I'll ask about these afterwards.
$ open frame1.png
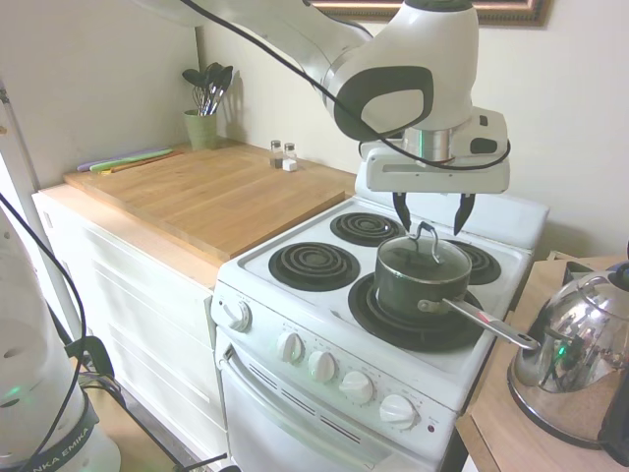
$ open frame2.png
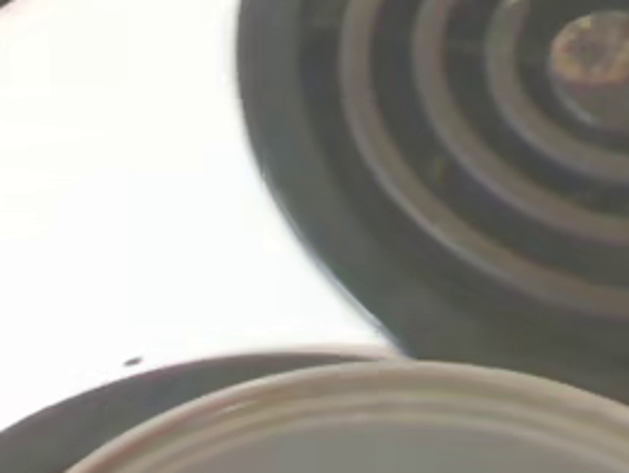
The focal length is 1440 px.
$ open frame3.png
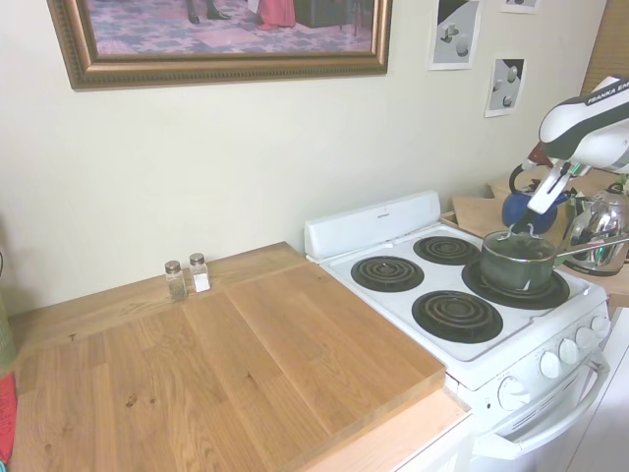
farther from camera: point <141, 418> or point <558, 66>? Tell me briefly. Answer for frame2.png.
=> The farther one is point <558, 66>.
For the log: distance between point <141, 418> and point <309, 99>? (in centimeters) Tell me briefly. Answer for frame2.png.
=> My estimate is 8.9 cm.
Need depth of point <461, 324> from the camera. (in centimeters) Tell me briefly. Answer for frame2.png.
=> Close to 32.4 cm.
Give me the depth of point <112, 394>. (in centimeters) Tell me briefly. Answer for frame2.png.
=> Point <112, 394> sits about 30.9 cm away.
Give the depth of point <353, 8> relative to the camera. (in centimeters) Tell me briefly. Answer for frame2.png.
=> I'd say 35.0 cm.
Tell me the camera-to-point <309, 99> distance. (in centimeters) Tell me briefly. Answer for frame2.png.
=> Approximately 34.3 cm.
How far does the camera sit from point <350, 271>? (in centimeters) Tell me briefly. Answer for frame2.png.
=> I'd say 32.6 cm.
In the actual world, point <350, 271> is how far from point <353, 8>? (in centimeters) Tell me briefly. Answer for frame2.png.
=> Estimated: 6.8 cm.
